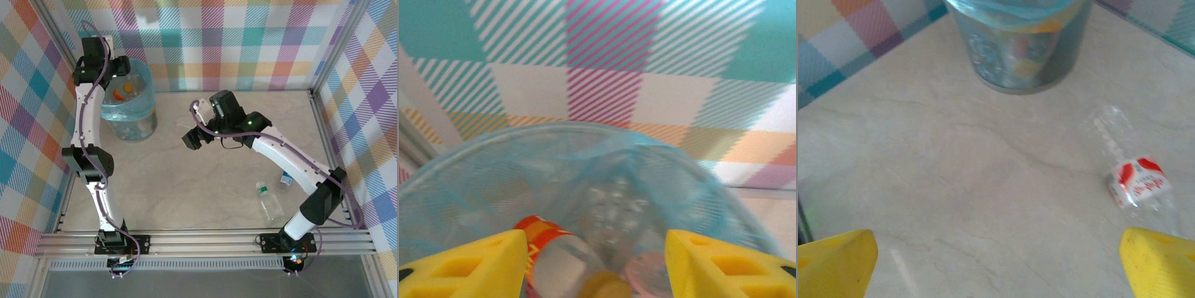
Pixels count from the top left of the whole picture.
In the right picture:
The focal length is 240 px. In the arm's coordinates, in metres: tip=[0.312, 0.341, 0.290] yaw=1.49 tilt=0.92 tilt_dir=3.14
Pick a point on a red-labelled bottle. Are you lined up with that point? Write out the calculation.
Red-labelled bottle: at (1136, 180)
Going straight down, the gripper lands at: (1018, 262)
Gap right in the picture ≈ 0.151 m
Gap up in the picture ≈ 0.088 m
Picture right, in the arm's axes = (cos(yaw), sin(yaw)) = (cos(1.49), sin(1.49)) = (0.081, 0.997)
Picture up, in the arm's axes = (-sin(yaw), cos(yaw)) = (-0.997, 0.081)
Move = gap right × picture right + gap up × picture up = 0.151 × (0.081, 0.997) + 0.088 × (-0.997, 0.081) = (-0.076, 0.158) m
New position = tip + move = (0.312, 0.341) + (-0.076, 0.158) = (0.236, 0.499) m
Distance to move = √((-0.076)² + 0.158²) = 0.175 m
Lined up (within 0.02 m)? 0.175 ≥ 0.02, so no
